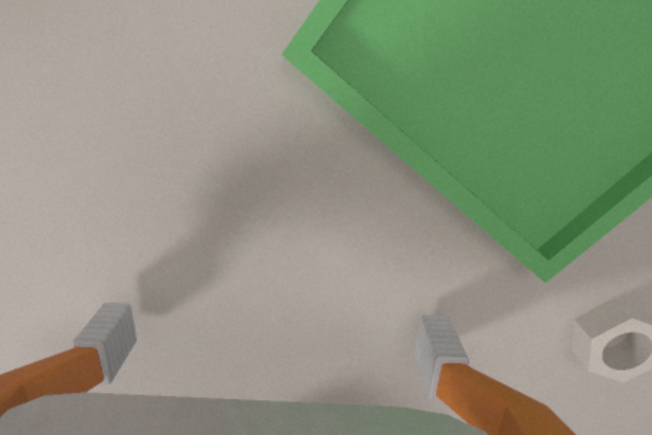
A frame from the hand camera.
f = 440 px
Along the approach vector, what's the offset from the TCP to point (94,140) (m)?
0.008
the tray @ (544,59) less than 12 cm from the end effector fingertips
Yes
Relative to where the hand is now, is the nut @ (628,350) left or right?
right
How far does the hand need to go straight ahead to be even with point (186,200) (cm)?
0.7
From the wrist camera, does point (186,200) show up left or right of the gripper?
left
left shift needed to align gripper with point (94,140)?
Yes
